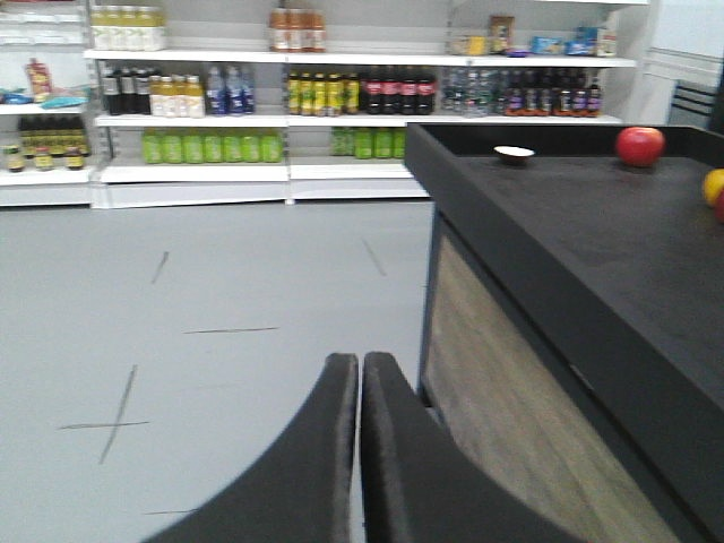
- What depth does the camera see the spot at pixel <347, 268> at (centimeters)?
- It's about 229.6 centimeters away.
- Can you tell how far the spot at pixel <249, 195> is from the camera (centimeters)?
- 290.2 centimeters or so.
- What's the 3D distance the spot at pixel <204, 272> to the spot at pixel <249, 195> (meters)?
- Somewhere around 0.773 meters.
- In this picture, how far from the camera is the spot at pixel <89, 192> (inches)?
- About 108.7 inches from the camera.
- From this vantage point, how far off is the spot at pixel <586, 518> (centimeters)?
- Somewhere near 72.4 centimeters.
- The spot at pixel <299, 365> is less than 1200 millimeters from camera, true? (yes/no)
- no
